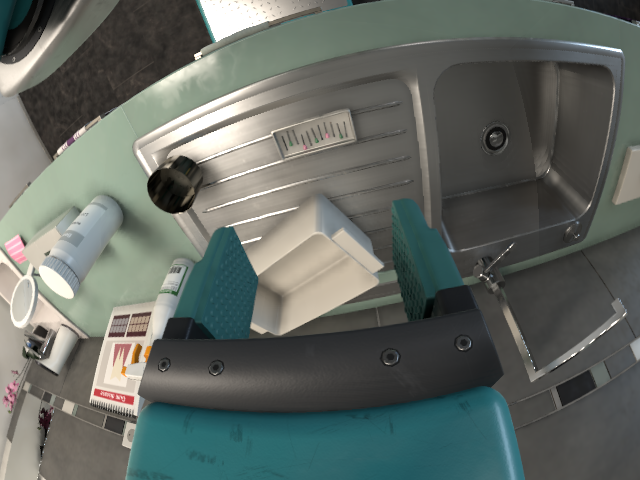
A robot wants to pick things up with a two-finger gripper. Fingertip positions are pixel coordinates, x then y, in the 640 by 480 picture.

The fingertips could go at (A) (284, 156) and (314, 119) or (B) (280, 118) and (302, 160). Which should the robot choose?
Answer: B

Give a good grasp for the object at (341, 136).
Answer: [[306, 111], [321, 156]]

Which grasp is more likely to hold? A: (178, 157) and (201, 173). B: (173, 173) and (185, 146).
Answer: B

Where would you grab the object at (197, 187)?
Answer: [[165, 151], [207, 185]]

